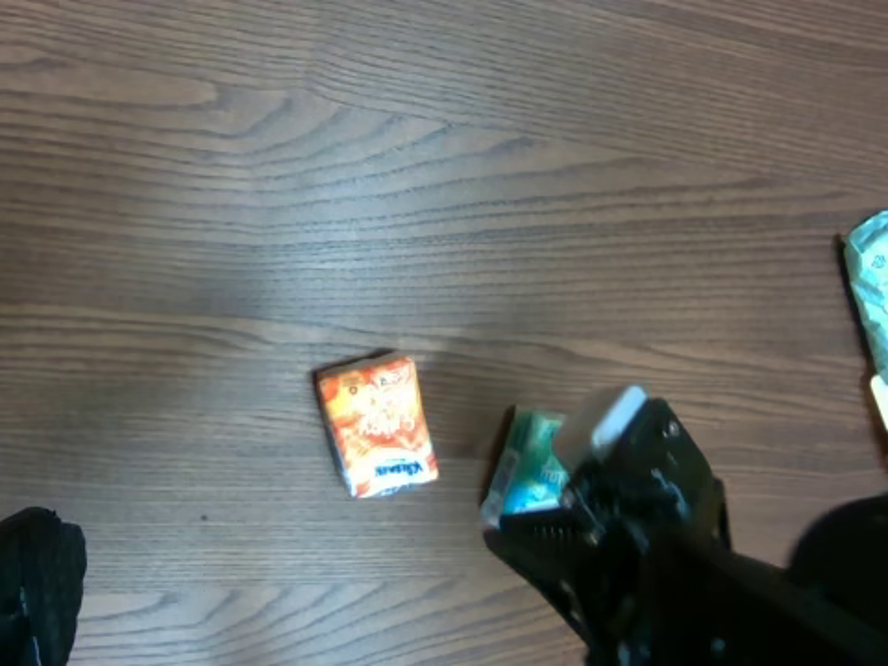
In the gripper's forward direction, the gap from the tips to the orange packet measures 8.2 inches.
